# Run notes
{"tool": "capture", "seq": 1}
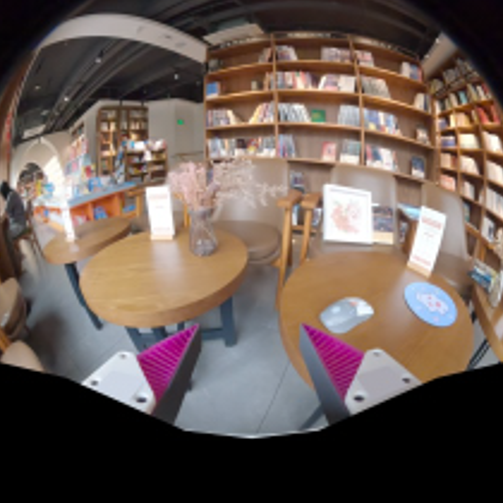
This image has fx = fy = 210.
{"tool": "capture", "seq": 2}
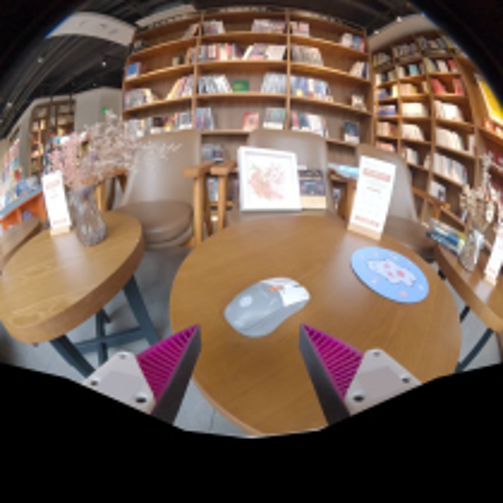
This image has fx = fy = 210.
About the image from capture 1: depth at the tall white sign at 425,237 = 51 cm.
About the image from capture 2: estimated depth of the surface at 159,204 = 99 cm.
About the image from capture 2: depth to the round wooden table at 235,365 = 21 cm.
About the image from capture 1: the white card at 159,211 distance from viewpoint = 73 cm.
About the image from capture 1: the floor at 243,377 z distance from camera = 75 cm.
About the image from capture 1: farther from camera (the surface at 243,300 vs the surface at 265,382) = The surface at 243,300.
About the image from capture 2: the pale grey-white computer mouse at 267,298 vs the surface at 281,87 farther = The surface at 281,87.
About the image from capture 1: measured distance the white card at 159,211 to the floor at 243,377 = 74 cm.
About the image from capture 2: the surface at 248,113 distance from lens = 179 cm.
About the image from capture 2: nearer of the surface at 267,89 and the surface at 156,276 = The surface at 156,276.
